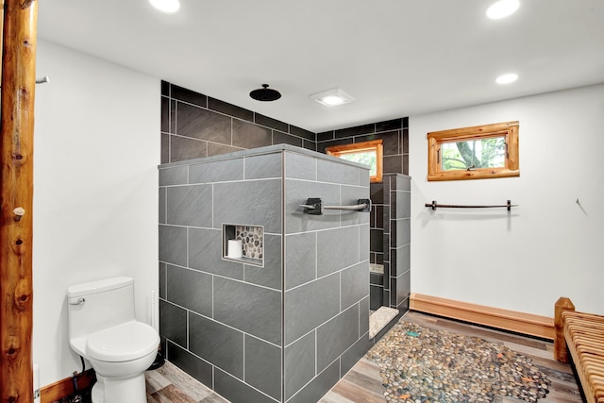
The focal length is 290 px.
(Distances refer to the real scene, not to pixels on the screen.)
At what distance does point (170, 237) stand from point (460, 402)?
2430mm

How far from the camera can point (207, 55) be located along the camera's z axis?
2.17 m

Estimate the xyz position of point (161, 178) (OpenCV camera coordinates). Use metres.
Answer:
(-1.21, -0.20, 2.48)

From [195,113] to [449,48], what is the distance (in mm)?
2270

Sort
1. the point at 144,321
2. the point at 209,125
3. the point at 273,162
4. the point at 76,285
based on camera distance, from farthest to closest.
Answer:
the point at 209,125 > the point at 144,321 > the point at 76,285 > the point at 273,162

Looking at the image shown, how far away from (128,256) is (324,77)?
2245 millimetres

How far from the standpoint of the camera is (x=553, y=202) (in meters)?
2.81

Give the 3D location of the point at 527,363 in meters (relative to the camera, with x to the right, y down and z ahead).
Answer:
(1.85, 1.33, 2.35)

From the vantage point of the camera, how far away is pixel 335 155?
14.6 ft

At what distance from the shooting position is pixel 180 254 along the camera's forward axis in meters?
2.30

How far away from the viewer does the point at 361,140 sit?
13.3ft

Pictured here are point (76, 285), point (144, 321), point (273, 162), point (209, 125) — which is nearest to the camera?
point (273, 162)

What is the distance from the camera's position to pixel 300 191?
174 cm

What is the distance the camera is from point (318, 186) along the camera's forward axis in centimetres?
190

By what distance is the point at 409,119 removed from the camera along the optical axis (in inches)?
143

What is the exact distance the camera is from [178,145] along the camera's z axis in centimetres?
269

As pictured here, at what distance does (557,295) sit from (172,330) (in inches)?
141

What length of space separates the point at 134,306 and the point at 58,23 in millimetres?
2018

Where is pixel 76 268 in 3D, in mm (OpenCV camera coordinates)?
(-1610, 479, 2047)

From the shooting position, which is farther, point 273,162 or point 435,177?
point 435,177

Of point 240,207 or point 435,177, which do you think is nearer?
point 240,207

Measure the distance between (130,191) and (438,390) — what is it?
9.06ft

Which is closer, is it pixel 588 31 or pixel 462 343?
pixel 588 31
